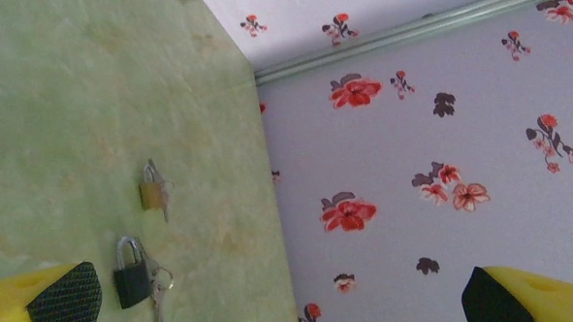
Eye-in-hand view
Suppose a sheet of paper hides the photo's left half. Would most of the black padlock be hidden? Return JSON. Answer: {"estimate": "yes"}
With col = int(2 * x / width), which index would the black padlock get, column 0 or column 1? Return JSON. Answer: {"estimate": "column 0"}
